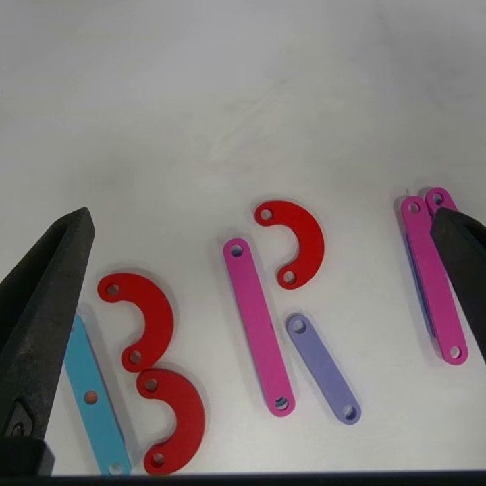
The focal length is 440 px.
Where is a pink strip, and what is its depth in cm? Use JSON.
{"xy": [271, 368], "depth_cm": 31.3}
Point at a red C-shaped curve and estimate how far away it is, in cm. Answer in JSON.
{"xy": [129, 287], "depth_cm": 31.3}
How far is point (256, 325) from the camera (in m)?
0.316
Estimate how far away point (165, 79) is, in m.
0.349
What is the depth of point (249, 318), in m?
0.317
